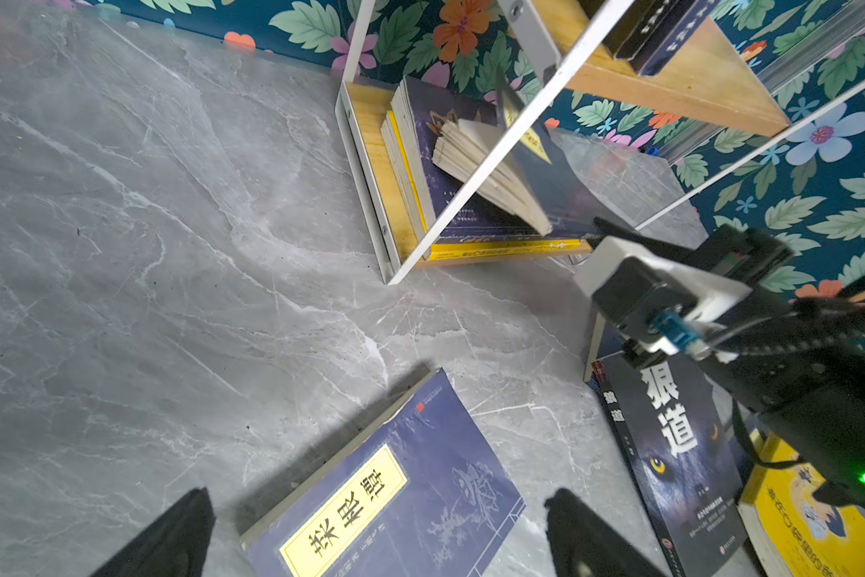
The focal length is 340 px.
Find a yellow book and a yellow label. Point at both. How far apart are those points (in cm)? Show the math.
Yellow book: pixel (784, 524), depth: about 38.0 cm
Yellow label: pixel (318, 543), depth: about 21.7 cm
Offset across the image: about 49.1 cm
Depth offset = 38.0 - 21.7 = 16.3 cm
Straight-line distance = sqrt(offset across the image^2 + depth offset^2) = sqrt(49.1^2 + 16.3^2) = 51.7 cm
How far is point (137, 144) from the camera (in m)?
0.28
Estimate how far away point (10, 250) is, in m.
0.22
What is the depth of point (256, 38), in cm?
39.1
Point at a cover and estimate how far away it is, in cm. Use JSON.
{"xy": [386, 543], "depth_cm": 23.8}
